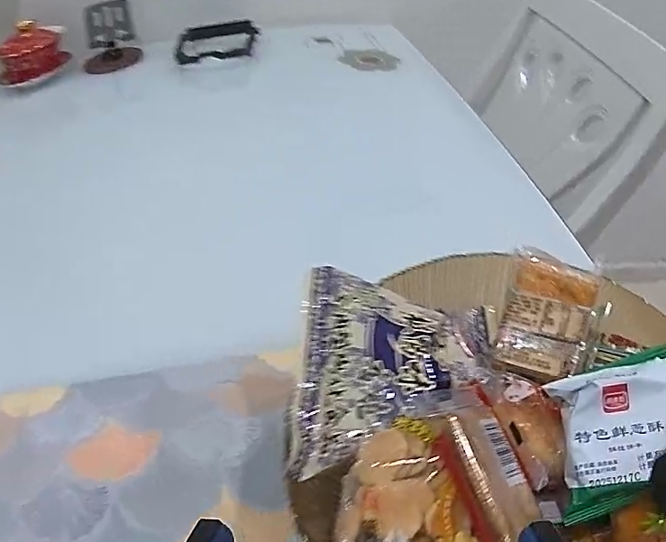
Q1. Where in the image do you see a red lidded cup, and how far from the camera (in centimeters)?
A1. <31, 51>, 63.7cm

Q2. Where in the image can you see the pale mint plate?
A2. no pale mint plate in view

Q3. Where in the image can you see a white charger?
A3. no white charger in this image

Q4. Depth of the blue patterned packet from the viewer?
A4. 24.4cm

